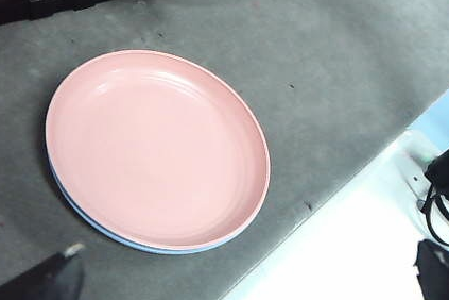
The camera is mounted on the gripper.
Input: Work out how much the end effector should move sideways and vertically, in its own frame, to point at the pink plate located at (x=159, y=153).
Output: 3.4 in to the left, 3.8 in down.
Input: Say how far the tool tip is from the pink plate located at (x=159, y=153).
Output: Roughly 13.3 in.
